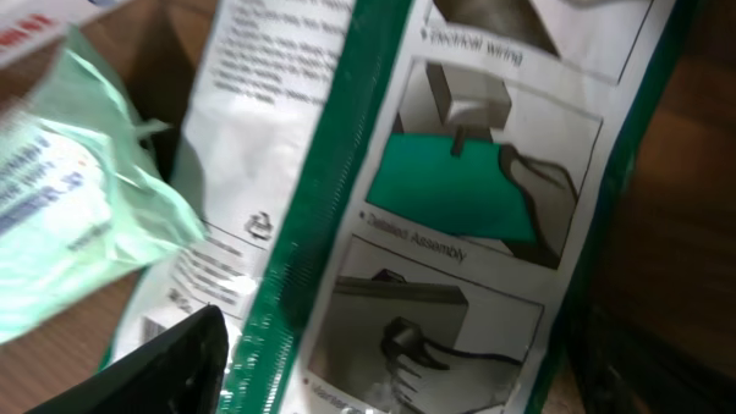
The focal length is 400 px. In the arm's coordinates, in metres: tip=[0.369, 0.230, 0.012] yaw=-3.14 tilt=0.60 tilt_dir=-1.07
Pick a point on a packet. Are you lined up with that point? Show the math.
Packet: pixel (406, 196)
Going straight down, the gripper lands at: (391, 334)
Gap right in the image ~ 0.004 m
Gap up in the image ~ 0.034 m
Image right, in the arm's axes = (cos(yaw), sin(yaw)) = (cos(-3.14), sin(-3.14)) = (-1.000, -0.002)
Image up, in the arm's axes = (-sin(yaw), cos(yaw)) = (0.002, -1.000)
Move = gap right * image right + gap up * image up = 0.004 * (-1.000, -0.002) + 0.034 * (0.002, -1.000) = (-0.004, -0.034) m
Target = tip + move = (0.369, 0.230) + (-0.004, -0.034) = (0.365, 0.196) m
Length of the move = sqrt((-0.004)**2 + (-0.034)**2) = 0.034 m
Lined up (within 0.02 m)? 0.034 >= 0.02, so no
